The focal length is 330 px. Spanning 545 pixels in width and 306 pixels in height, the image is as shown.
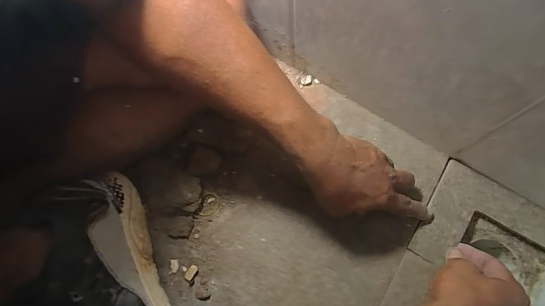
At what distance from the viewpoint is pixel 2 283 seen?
307 mm

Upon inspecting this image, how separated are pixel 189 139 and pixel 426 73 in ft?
0.980

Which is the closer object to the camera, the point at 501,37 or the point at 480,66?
the point at 501,37

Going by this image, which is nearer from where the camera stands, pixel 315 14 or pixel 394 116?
pixel 315 14

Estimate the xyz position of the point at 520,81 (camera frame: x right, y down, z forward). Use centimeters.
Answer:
(20.6, -6.0, 26.5)

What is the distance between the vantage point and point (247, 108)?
0.993ft

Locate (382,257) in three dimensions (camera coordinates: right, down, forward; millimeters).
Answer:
(138, 132, 407)

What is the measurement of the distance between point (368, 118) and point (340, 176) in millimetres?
166

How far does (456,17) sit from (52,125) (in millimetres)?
413

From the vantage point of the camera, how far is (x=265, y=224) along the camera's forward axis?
426mm

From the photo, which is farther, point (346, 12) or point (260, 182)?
point (260, 182)

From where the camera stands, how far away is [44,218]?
1.141 feet

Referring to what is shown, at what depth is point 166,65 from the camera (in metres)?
0.290

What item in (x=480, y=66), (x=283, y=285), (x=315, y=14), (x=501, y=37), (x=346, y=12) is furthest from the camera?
(x=283, y=285)

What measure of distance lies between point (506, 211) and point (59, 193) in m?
0.533

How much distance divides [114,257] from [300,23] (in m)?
0.332

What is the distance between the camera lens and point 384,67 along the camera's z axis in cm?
35.5

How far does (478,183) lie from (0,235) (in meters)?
0.555

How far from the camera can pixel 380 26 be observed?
0.306 m

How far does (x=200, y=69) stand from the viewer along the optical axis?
288 mm

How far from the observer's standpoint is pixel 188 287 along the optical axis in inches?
16.07

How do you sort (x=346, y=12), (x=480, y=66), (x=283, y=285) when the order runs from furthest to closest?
1. (x=283, y=285)
2. (x=346, y=12)
3. (x=480, y=66)

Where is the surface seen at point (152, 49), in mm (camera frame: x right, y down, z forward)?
(-102, -89, 283)
